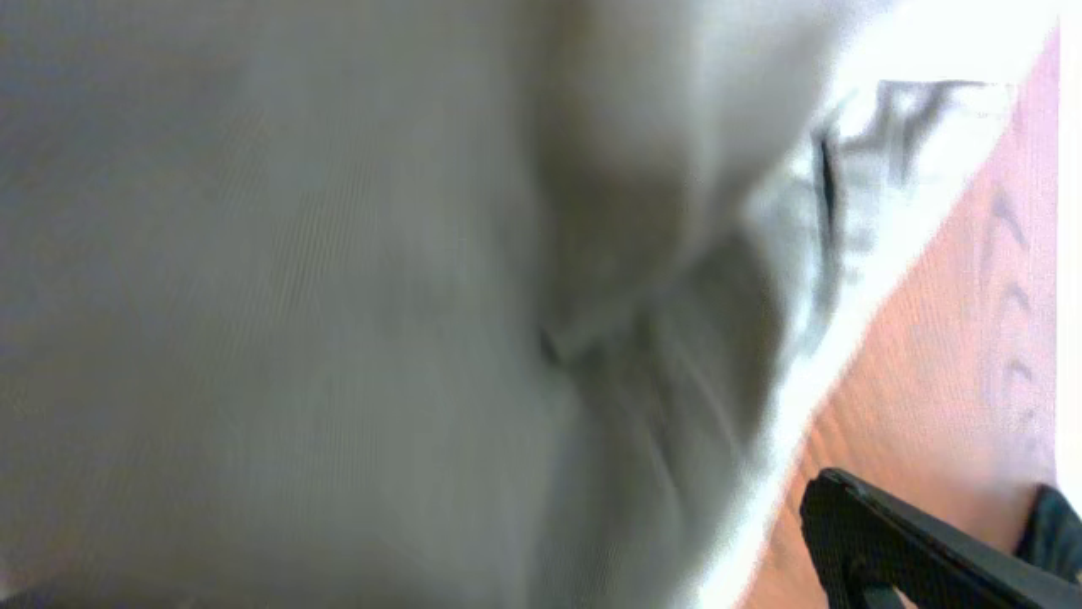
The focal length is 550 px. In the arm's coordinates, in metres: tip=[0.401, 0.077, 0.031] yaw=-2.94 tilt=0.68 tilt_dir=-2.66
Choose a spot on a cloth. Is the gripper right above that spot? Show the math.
Cloth: at (325, 186)
Spot straight below the gripper: (428, 408)
Gap right in the image ≈ -0.018 m
Gap up in the image ≈ 0.052 m
Image right, in the arm's axes = (cos(yaw), sin(yaw)) = (cos(-2.94), sin(-2.94)) = (-0.980, -0.200)
Image up, in the arm's axes = (-sin(yaw), cos(yaw)) = (0.200, -0.980)
Move = gap right × image right + gap up × image up = -0.018 × (-0.980, -0.200) + 0.052 × (0.200, -0.980) = (0.028, -0.047) m
Goal = tip + move = (0.401, 0.077) + (0.028, -0.047) = (0.429, 0.030) m
Distance to move = √(0.028² + (-0.047)²) = 0.055 m
Lined up (within 0.02 m)? 0.055 ≥ 0.02, so no
